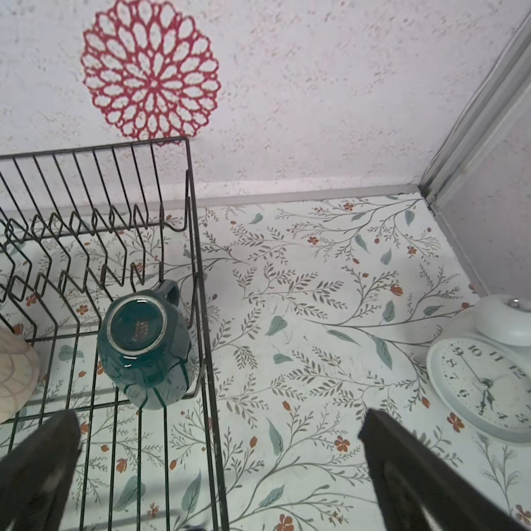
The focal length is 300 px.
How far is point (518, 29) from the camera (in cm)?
35.3
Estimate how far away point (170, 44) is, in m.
0.34
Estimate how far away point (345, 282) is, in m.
0.41
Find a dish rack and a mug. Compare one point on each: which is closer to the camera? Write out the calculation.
Dish rack: at (14, 262), depth: about 42.9 cm
Mug: at (144, 336), depth: about 23.1 cm
Depths: 23.1 < 42.9
Answer: mug
